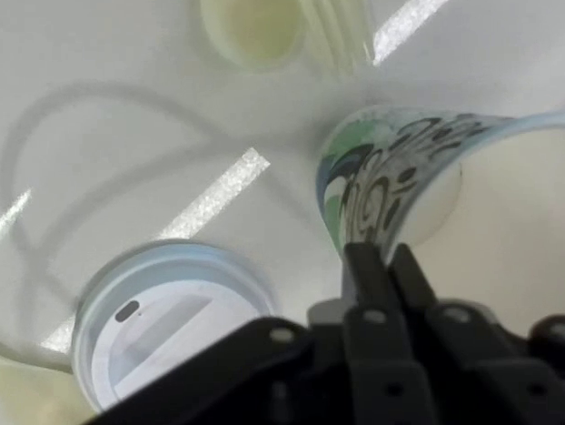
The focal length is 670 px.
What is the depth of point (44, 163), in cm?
26.6
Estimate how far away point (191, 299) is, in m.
0.275
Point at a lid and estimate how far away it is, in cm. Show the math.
Pixel: (178, 293)
Endpoints: (74, 356), (243, 259)
Apparent size = √((243 - 74)² + (356 - 259)²) = 195 px
Real size ≈ 8.1 cm
Depth = focal length · real size / apparent size = 670 · 8.1 / 195 = 27.8 cm
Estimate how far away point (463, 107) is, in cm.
28.8
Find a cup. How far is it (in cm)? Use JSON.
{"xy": [537, 209], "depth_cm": 21.8}
